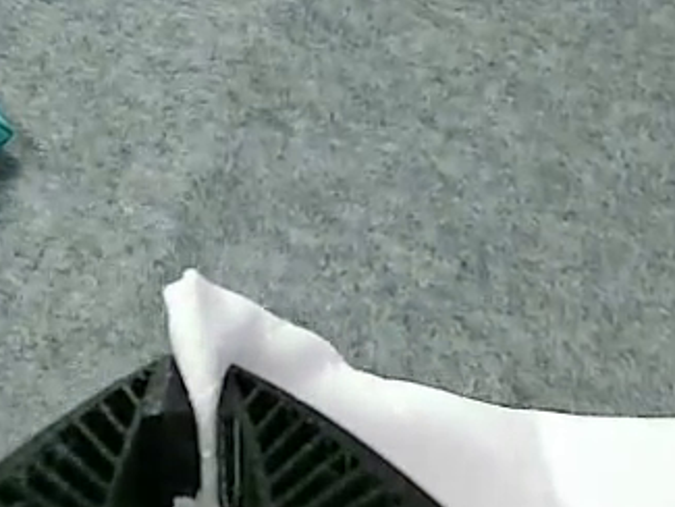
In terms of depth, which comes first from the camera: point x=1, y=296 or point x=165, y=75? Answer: point x=1, y=296
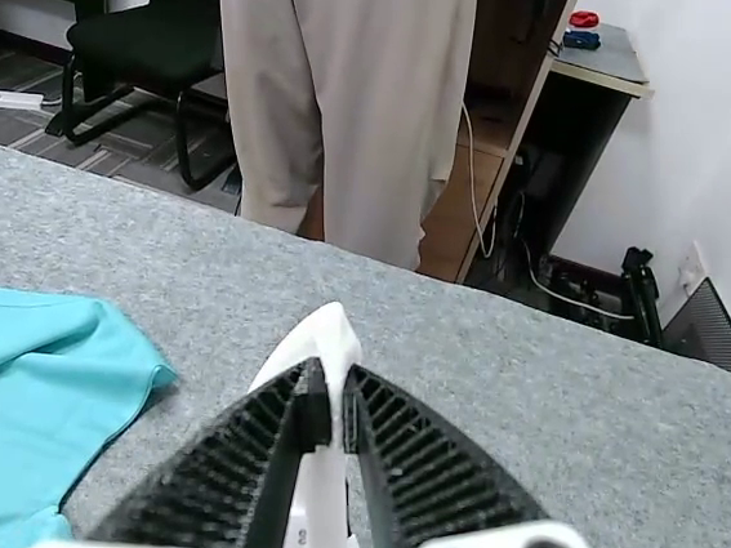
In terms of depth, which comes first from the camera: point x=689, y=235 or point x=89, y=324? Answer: point x=89, y=324
